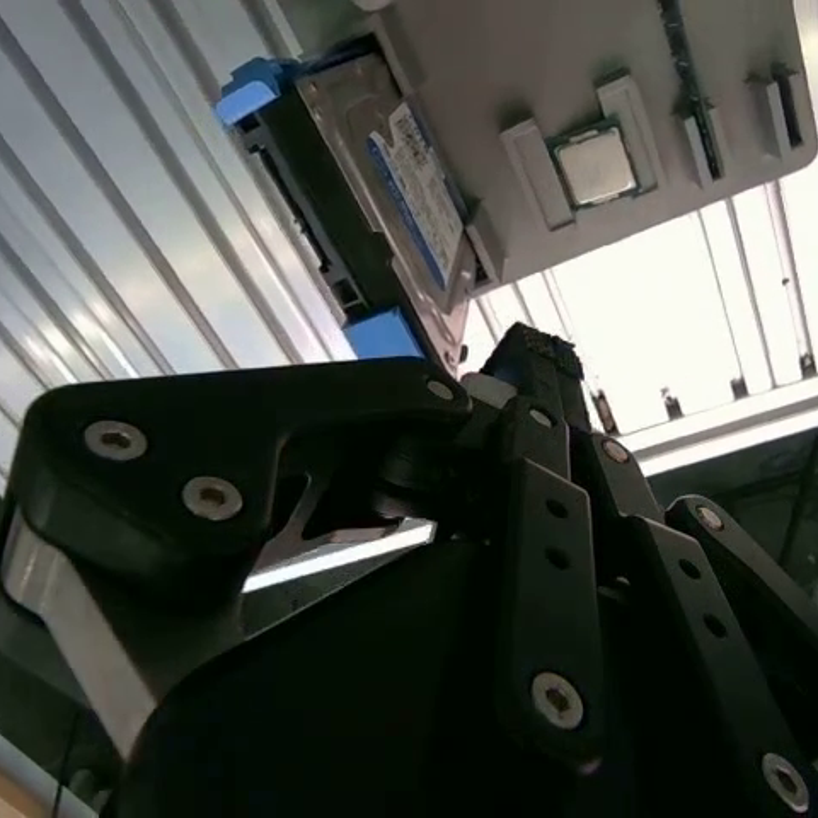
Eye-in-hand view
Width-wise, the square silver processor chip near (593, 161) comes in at 3.1 centimeters.
